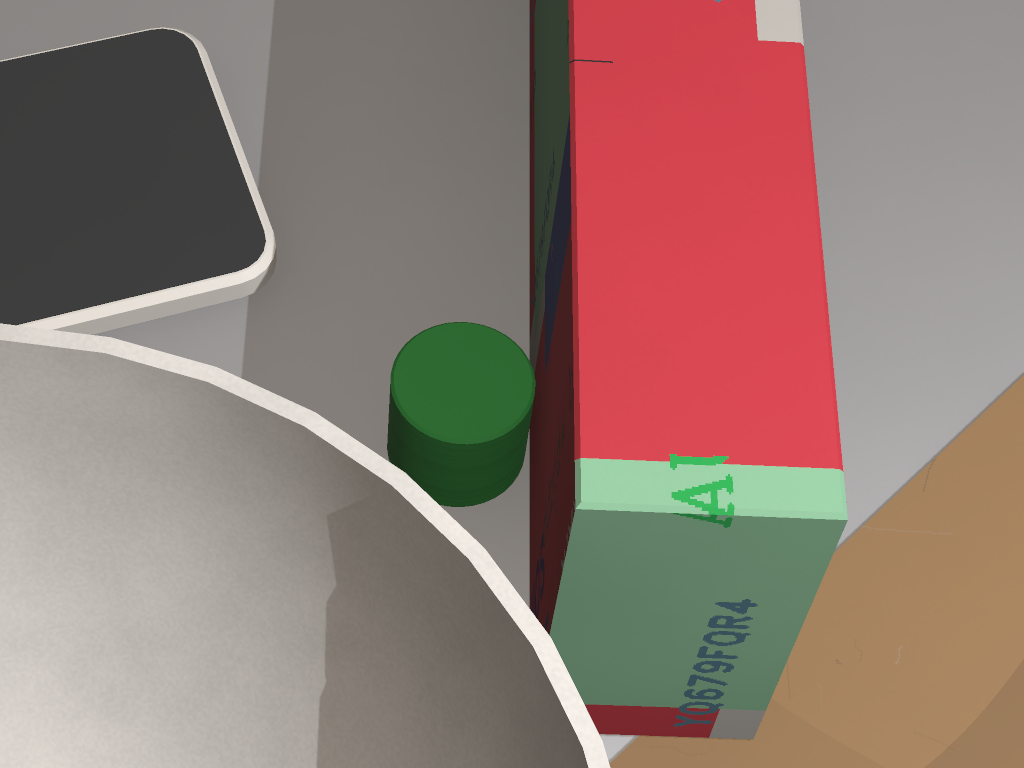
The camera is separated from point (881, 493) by 41.7 cm.
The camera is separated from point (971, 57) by 48.1 cm.
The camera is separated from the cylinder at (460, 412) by 39.0 cm.
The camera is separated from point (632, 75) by 35.8 cm.
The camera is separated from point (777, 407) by 32.4 cm.
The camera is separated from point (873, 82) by 47.4 cm.
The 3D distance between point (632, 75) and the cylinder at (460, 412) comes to 7.2 cm.
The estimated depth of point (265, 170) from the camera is 44.8 cm.
